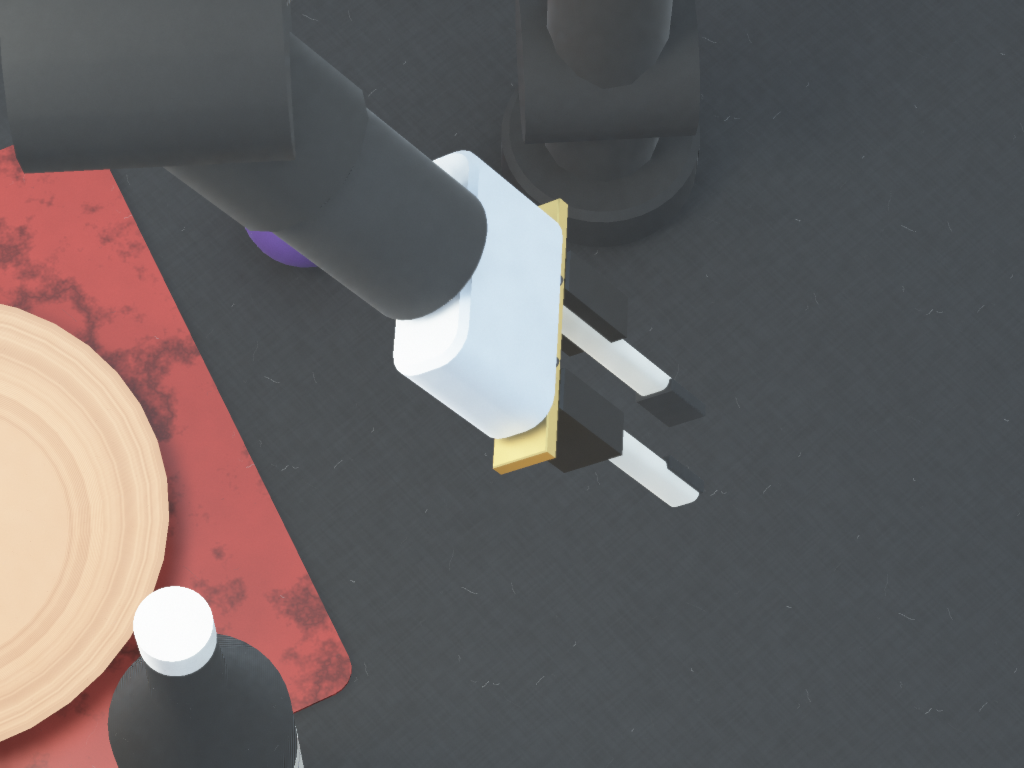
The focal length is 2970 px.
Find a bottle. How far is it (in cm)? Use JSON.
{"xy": [198, 695], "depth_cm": 115.3}
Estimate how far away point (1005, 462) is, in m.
1.476
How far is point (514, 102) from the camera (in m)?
1.520
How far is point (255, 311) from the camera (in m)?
1.508
